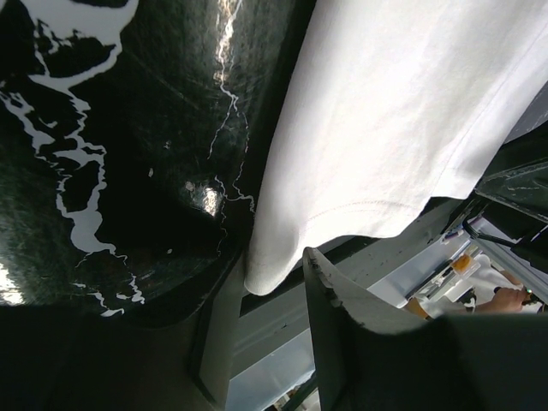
**Question:** The surface at x=518, y=247 or the surface at x=50, y=251, which one's closer?
A) the surface at x=518, y=247 B) the surface at x=50, y=251
**Answer:** B

**Question:** The surface at x=199, y=98 or the surface at x=390, y=351, which one's closer?
A) the surface at x=199, y=98 B) the surface at x=390, y=351
**Answer:** B

**Question:** The surface at x=159, y=271 or the surface at x=241, y=142, which one's closer?
A) the surface at x=159, y=271 B) the surface at x=241, y=142
**Answer:** B

**Question:** Please give distance of the surface at x=159, y=271 from the surface at x=241, y=142.
A) 4.1 centimeters B) 8.4 centimeters C) 5.9 centimeters D) 2.9 centimeters
**Answer:** C

**Question:** what is distance of the surface at x=38, y=102 to the camera
A) 6.3 centimeters B) 12.6 centimeters C) 17.9 centimeters D) 8.9 centimeters
**Answer:** A

